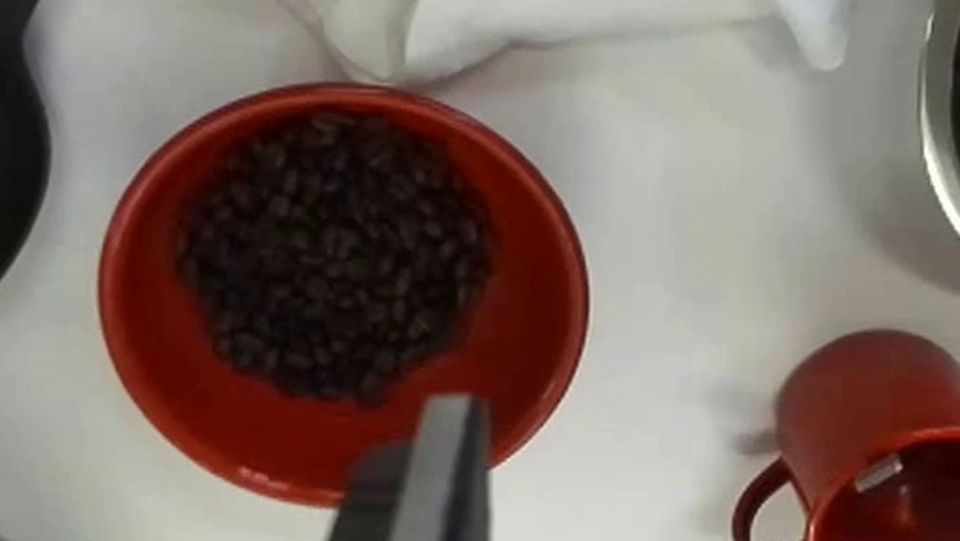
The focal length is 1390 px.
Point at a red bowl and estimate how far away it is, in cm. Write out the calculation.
Pixel: (276, 439)
Endpoints: (108, 346), (573, 228)
Size in pixels = sqrt((573 - 108)^2 + (346 - 228)^2) = 480 px
Physical size: about 16.1 cm
Distance from the camera = focal length * physical size / size in pixels = 1390 * 16.1 / 480 = 46.6 cm
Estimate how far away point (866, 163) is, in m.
0.515
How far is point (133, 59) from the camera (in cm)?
47.8
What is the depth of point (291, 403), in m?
0.516
